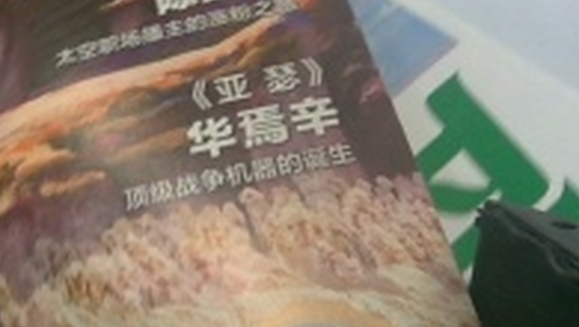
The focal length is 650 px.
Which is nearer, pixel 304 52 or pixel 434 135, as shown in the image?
pixel 304 52

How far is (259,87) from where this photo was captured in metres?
0.103

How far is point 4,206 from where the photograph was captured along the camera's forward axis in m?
0.092

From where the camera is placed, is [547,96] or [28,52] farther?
[547,96]

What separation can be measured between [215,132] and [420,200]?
0.031 metres

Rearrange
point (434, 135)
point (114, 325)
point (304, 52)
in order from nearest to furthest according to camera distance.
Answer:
point (114, 325) < point (304, 52) < point (434, 135)

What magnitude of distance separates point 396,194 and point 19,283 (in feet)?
0.182

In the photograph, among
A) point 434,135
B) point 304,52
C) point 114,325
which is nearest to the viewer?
point 114,325

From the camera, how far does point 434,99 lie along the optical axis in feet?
0.438

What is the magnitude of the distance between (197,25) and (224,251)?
0.041 meters

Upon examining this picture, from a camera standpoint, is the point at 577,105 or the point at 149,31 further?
the point at 577,105

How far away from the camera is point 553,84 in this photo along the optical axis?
0.136 meters

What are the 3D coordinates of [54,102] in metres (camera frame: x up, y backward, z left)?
(0.010, -0.101, 0.038)

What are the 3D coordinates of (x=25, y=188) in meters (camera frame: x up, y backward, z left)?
(-0.004, -0.093, 0.040)

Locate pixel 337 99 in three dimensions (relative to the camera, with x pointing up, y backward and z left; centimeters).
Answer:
(1.0, -10.3, -0.7)

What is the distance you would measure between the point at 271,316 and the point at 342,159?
26 millimetres

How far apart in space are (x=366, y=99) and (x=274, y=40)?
0.70 inches

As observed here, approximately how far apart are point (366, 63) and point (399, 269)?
0.109ft

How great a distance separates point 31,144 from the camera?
97 millimetres

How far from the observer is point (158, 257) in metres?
0.089

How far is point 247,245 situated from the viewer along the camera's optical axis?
0.299ft

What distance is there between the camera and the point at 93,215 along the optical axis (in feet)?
0.301

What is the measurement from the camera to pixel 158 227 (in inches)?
3.60
